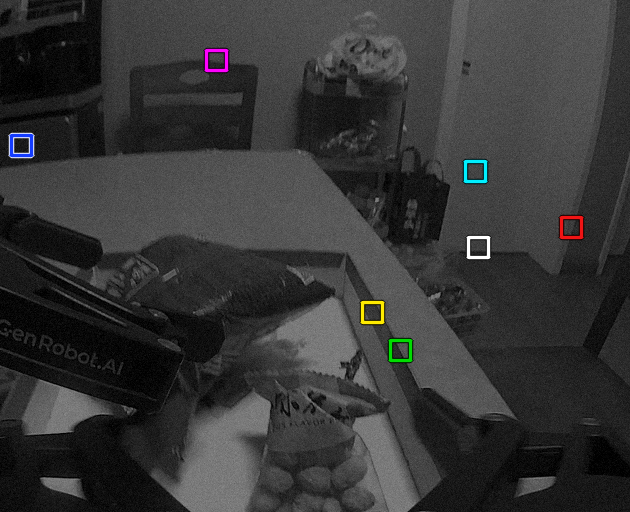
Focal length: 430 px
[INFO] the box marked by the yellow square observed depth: 0.25 metres
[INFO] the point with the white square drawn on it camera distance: 2.14 metres
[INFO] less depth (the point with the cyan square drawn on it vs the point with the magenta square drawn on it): the point with the magenta square drawn on it
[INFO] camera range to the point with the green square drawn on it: 0.21 metres
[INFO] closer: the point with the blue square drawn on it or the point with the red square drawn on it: the point with the blue square drawn on it
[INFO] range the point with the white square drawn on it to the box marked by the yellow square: 2.06 metres
